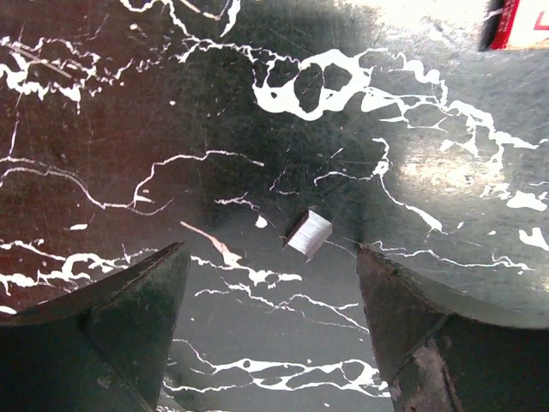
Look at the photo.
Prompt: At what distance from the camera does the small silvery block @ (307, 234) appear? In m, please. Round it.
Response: The small silvery block @ (307, 234) sits about 0.15 metres away.

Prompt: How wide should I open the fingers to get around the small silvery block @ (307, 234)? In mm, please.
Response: Best guess: 17 millimetres.

